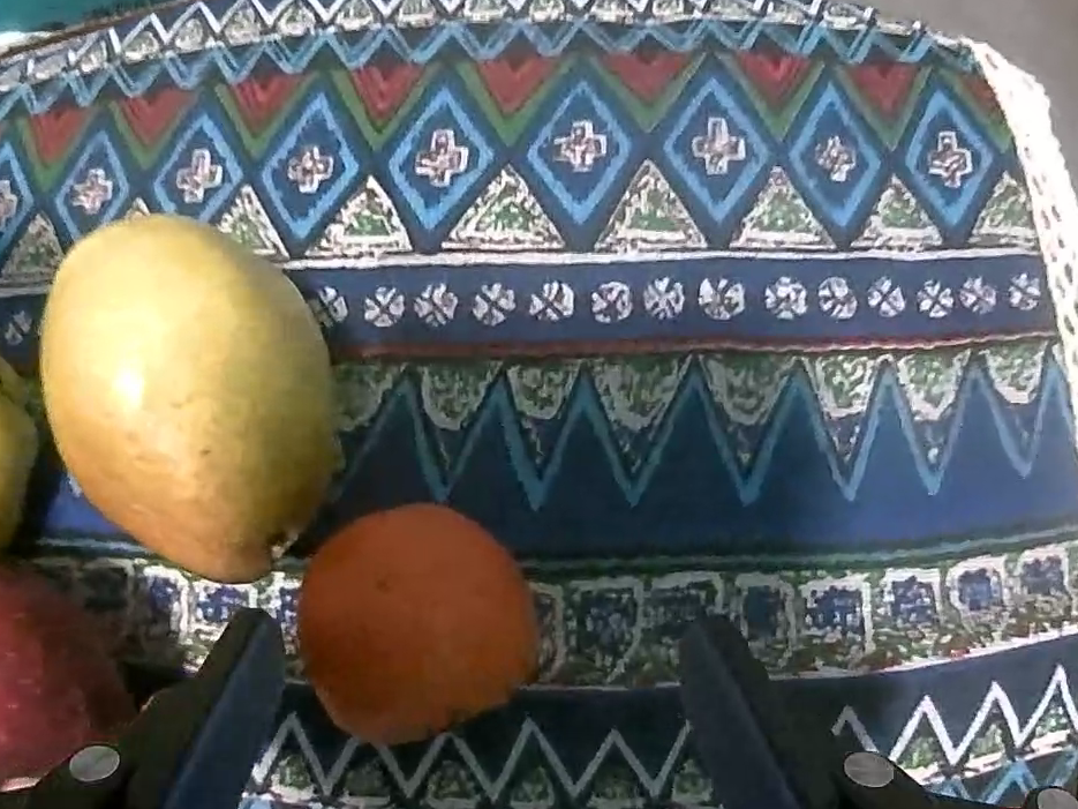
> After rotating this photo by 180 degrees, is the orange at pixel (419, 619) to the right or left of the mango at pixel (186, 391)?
Left
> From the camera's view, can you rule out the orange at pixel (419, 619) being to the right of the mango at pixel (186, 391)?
No
